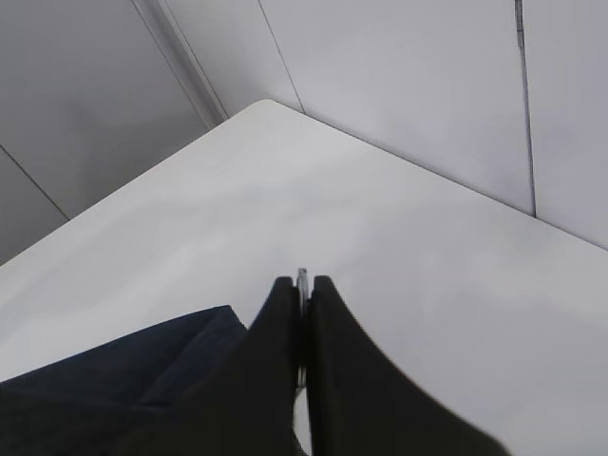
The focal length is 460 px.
Query: Need to know if point (547, 115) is further from the camera than point (68, 333).
A. No B. Yes
Result: A.
Query: What distance separates point (503, 216) from the camera?
A. 111 centimetres B. 43 centimetres C. 26 centimetres D. 69 centimetres
Result: B.
Query: At what distance from the camera does point (310, 316) appear?
A. 21 centimetres B. 10 centimetres C. 43 centimetres D. 5 centimetres
Result: B.
